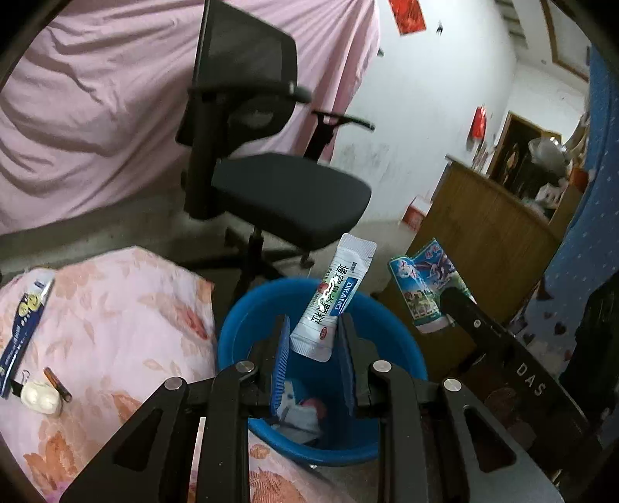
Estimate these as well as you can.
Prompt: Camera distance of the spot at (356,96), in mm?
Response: 1042 mm

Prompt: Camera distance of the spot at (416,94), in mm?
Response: 1218 mm

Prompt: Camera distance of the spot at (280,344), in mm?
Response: 90 mm

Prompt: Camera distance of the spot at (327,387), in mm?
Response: 447 mm

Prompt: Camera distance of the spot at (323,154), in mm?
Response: 1020 mm

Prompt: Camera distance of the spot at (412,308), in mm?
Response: 160 mm

